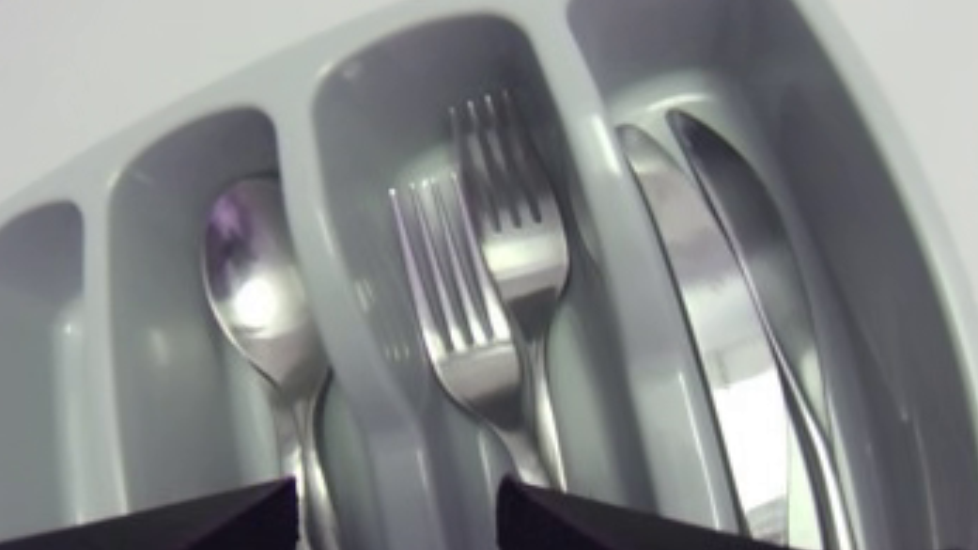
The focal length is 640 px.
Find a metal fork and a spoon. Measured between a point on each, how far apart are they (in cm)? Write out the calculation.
Metal fork: at (466, 328), depth ≈ 17.0 cm
Spoon: at (252, 272), depth ≈ 18.1 cm
Gap across the image ≈ 6.2 cm
Depth gap = 18.1 − 17.0 = 1.1 cm
Total distance = √(gap across the image² + depth gap²) = √(6.2² + 1.1²) = 6.3 cm
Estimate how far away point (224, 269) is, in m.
0.183
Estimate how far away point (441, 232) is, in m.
0.174
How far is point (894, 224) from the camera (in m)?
0.107
